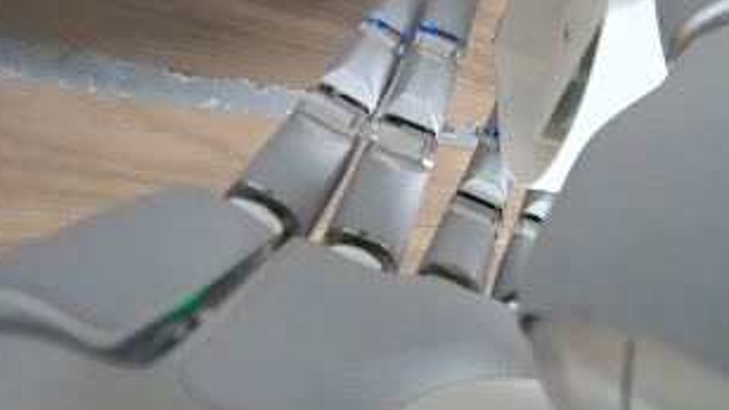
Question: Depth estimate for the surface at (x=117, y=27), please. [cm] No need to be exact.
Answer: About 22 cm

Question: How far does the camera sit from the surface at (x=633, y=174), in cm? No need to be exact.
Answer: About 6 cm

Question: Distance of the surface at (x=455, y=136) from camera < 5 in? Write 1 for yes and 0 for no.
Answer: 0

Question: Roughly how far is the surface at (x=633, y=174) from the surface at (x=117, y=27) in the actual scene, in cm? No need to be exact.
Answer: About 21 cm

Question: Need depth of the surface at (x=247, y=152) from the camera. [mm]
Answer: About 285 mm

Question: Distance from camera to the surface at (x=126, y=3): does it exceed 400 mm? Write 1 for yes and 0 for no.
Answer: 0

